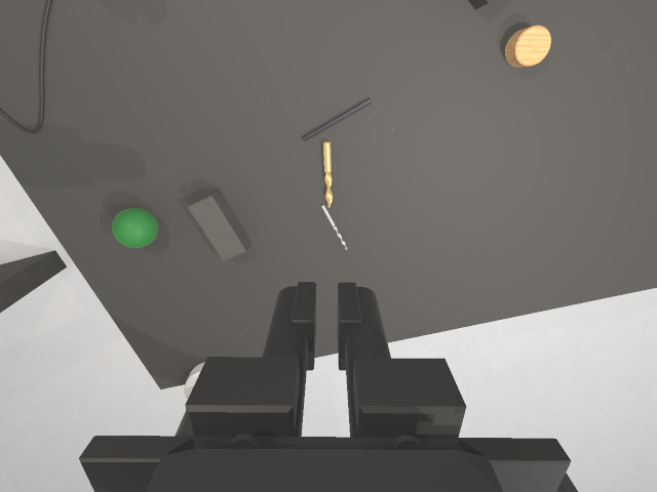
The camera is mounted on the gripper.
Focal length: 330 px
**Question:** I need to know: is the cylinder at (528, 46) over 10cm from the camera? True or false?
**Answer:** true

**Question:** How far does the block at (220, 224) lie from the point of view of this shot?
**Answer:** around 34.4cm

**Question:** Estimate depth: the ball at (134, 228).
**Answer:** around 33.1cm

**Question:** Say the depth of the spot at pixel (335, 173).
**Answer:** around 34.8cm

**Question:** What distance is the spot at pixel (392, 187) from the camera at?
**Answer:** around 35.5cm

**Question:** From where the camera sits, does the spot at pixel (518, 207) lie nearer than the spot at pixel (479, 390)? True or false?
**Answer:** true

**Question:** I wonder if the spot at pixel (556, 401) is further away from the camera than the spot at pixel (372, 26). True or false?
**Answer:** true

